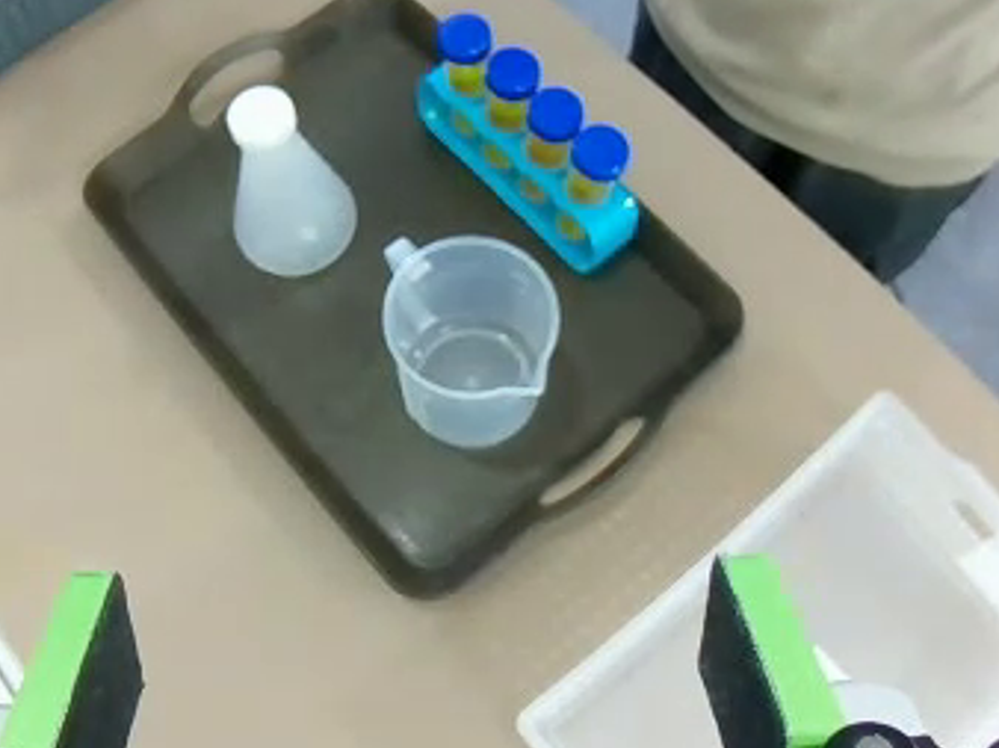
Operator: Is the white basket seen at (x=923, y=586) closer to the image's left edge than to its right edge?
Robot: no
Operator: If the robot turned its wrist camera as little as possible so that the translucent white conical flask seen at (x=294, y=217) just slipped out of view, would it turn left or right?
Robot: right
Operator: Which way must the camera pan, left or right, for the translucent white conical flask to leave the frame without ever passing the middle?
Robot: right
